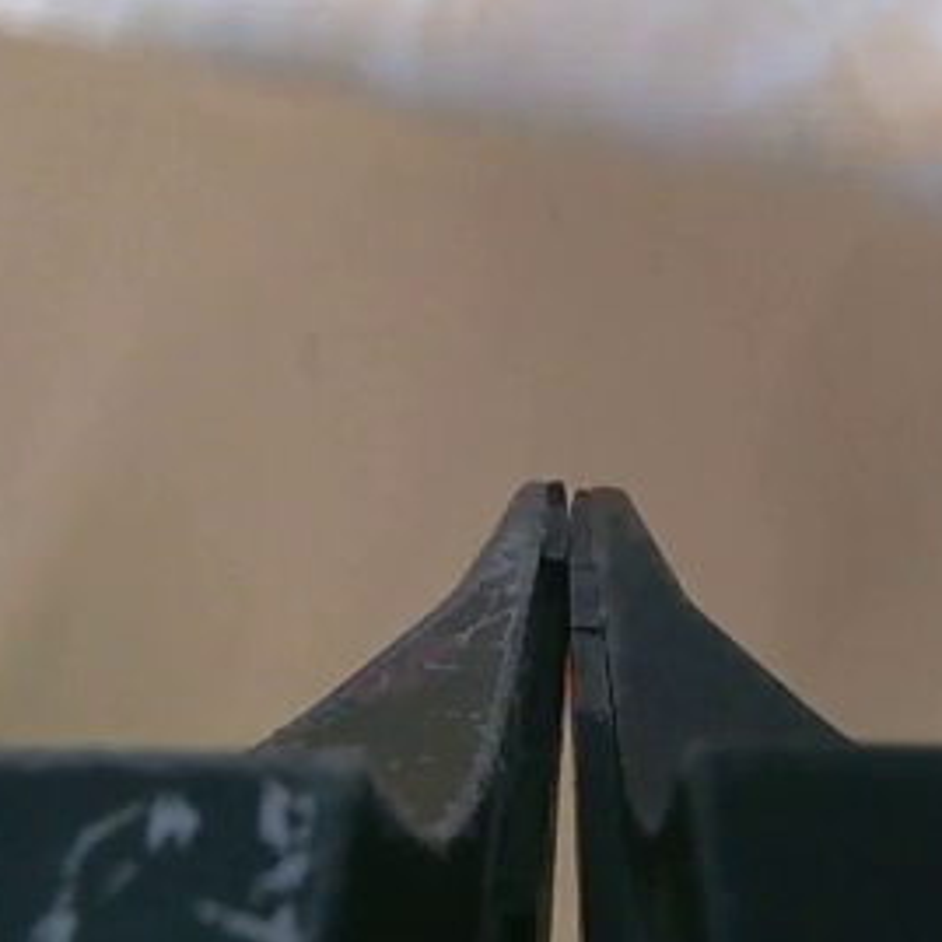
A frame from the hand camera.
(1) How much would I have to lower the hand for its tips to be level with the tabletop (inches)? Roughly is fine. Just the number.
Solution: 6
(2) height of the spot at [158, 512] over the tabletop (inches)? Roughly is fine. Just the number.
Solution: 3
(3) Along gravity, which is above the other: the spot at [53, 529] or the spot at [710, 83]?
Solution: spot at [53, 529]
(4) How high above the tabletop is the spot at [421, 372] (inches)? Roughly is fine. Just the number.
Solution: 3
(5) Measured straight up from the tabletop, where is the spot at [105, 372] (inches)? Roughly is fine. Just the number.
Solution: 3
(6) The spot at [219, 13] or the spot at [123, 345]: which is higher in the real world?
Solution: spot at [123, 345]
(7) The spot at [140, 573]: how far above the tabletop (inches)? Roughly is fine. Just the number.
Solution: 3
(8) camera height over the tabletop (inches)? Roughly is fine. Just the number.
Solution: 12
